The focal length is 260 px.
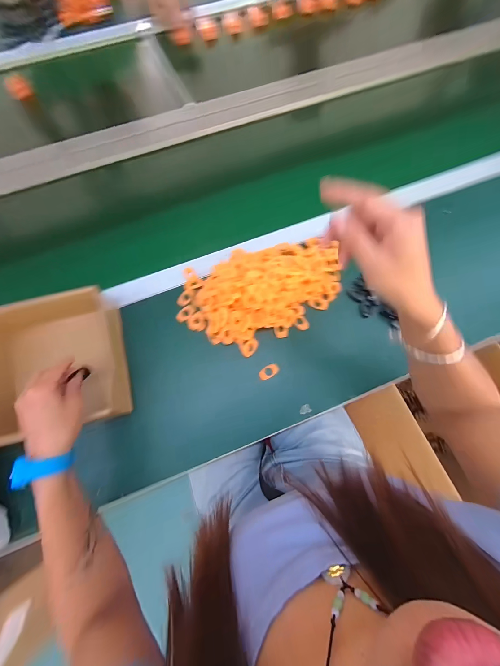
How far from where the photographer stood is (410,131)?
5.524ft

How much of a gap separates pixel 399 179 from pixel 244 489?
7.766 ft

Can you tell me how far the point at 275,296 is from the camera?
42.0 cm

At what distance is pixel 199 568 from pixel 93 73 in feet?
4.909

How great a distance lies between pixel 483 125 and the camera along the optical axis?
1375mm

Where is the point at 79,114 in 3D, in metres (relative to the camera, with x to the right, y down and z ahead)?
(-0.619, -0.793, 0.926)

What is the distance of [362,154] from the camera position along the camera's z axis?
2.003 meters

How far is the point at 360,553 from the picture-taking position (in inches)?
8.04

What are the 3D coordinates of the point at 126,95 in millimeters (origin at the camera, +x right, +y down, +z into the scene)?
(-552, -1066, 1144)

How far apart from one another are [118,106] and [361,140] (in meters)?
1.698

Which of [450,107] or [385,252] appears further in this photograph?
[450,107]

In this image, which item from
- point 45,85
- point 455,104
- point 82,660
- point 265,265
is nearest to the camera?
point 82,660

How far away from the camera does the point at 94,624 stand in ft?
0.881

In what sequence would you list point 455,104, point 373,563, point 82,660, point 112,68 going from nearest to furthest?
point 373,563 → point 82,660 → point 112,68 → point 455,104

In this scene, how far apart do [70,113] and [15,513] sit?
3.907 feet

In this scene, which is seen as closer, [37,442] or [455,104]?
[37,442]

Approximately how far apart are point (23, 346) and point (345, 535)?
0.514m

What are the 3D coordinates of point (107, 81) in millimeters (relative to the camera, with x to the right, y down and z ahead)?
(-573, -1015, 1031)

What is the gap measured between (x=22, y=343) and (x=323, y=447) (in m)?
0.572

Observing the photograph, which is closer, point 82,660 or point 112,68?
point 82,660

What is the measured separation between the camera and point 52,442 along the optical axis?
0.292 m

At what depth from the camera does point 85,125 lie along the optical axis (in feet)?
3.194

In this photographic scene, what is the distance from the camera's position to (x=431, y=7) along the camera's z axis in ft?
3.555
